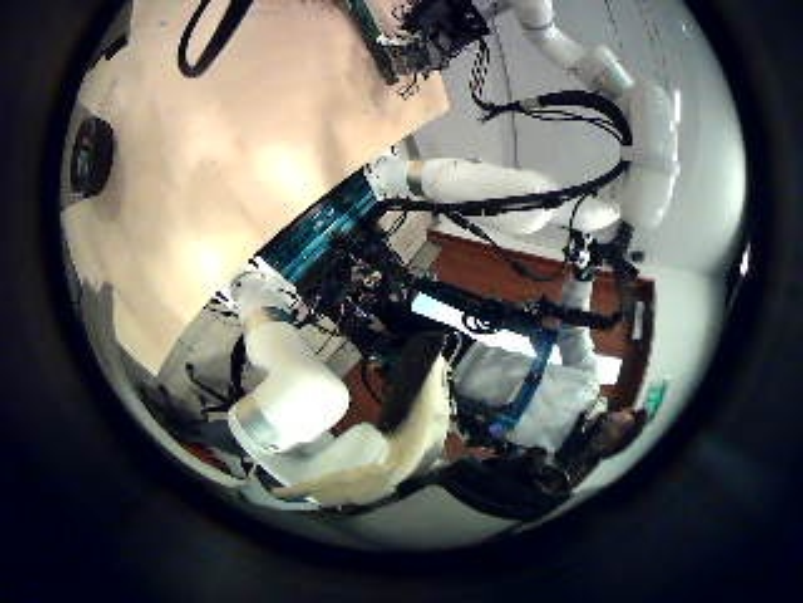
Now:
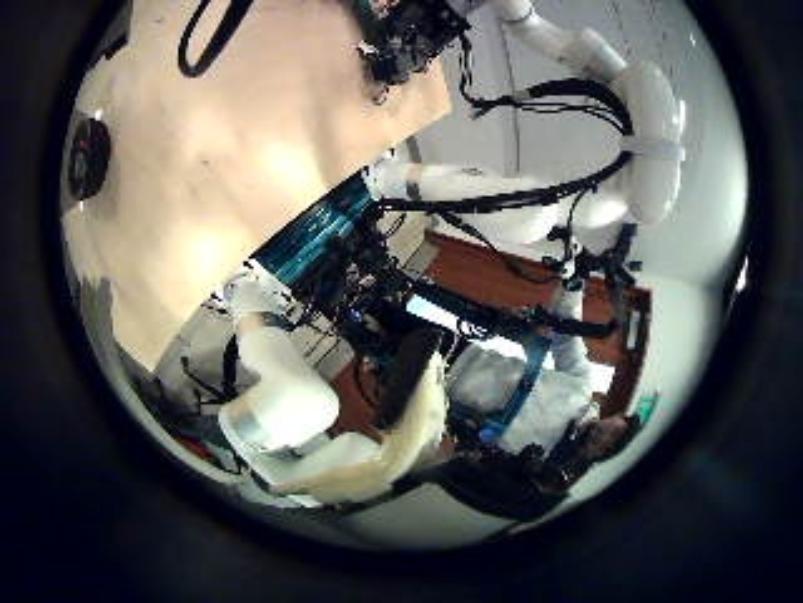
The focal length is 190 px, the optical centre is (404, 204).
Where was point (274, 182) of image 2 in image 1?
[278, 181]
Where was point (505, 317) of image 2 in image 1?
[511, 311]
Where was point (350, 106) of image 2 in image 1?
[351, 107]
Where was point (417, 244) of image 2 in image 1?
[420, 243]
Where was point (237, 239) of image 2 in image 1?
[240, 240]
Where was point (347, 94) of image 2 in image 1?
[348, 94]
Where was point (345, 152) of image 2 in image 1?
[346, 151]
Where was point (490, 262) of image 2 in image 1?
[494, 259]
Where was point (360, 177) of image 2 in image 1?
[362, 174]
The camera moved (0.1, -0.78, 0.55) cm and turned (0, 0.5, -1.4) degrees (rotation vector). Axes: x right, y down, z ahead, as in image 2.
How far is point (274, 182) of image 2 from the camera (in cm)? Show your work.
Same point in image 1: (278, 181)
Lens distortion: too large to triangulate
Depth ≈ 30.1 cm
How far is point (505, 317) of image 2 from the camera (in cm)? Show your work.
Same point in image 1: (511, 311)
Lens distortion: too large to triangulate
Depth ≈ 51.9 cm
